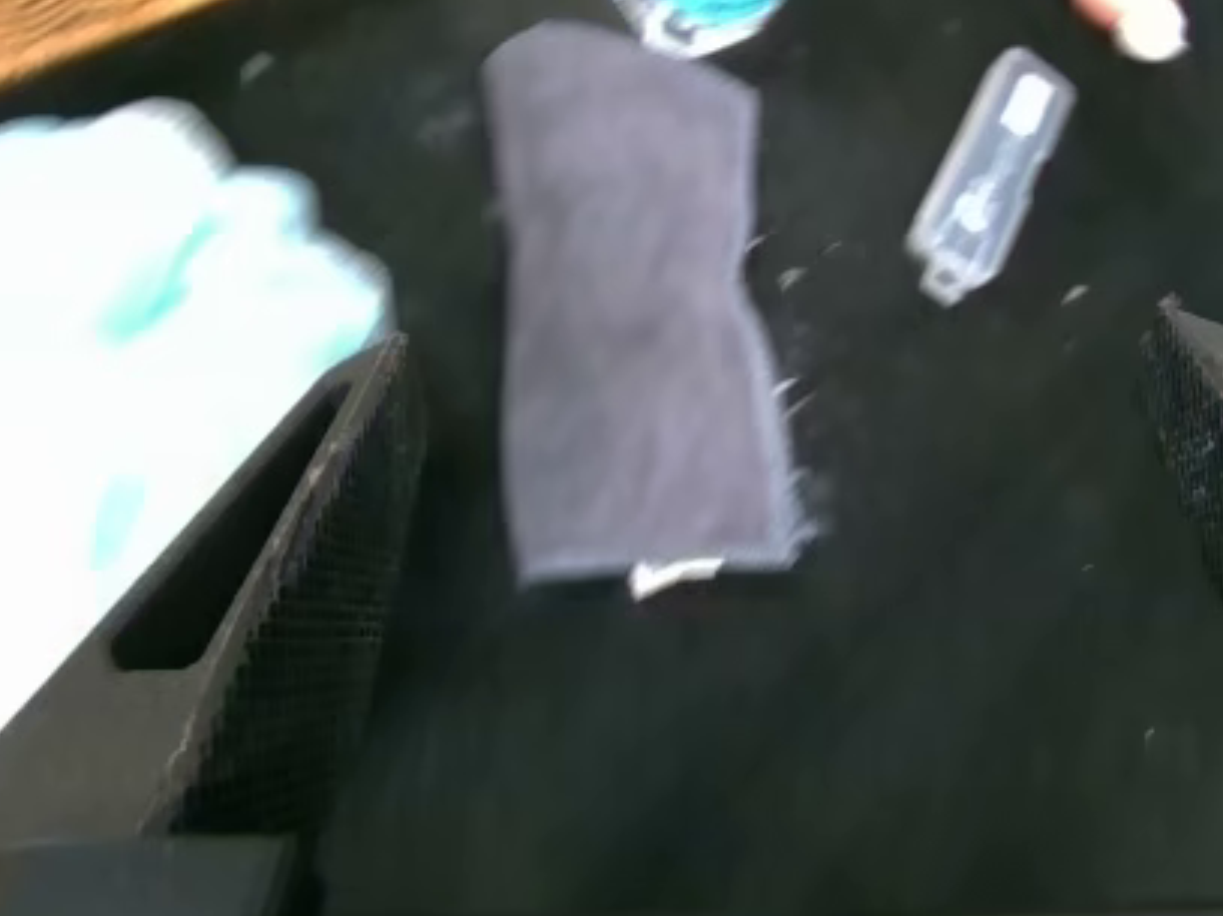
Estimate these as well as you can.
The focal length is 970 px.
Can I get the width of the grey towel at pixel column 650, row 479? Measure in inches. About 3.0 in.
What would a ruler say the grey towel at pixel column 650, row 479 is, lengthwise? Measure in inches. I'd guess 6.8 in.
